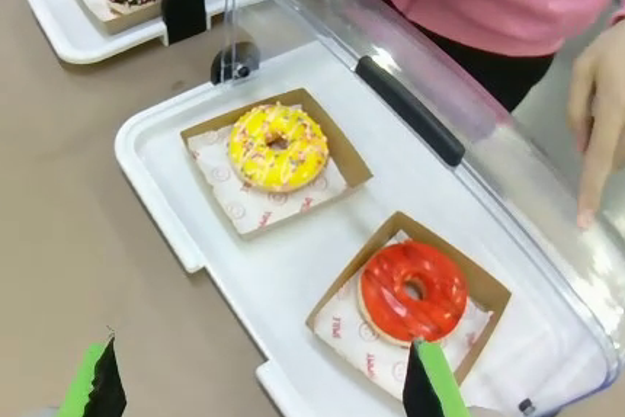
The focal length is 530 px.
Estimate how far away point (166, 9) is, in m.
0.573
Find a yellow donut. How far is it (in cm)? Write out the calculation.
Pixel: (278, 147)
Opposite edges: (228, 147), (327, 147)
Span in pixels = 327 - 228 = 99 px
Actual span ≈ 9.4 cm
Depth = focal length × actual span / span in pixels = 530 × 9.4 / 99 = 50.3 cm
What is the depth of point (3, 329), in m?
0.425
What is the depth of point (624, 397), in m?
0.407
